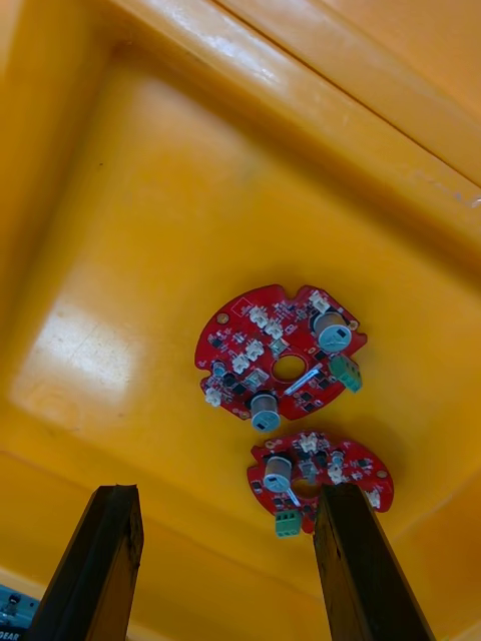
is the green connector block at (348, 373) thinner than 1 centimetre across
Write 1 for yes and 0 for no. 0
is the silver cylinder at (265, 411) thinner than 3 centimetres across
Write 1 for yes and 0 for no. 1
What's the physical length of the silver cylinder at (265, 411)? approx. 2.0 centimetres
Report the depth value at the green connector block at (348, 373). approx. 20.9 centimetres
How much distance separates the camera from the round red circuit board at (315, 459)? approx. 24.2 centimetres
What's the camera's distance to the silver cylinder at (265, 411)? approx. 21.7 centimetres
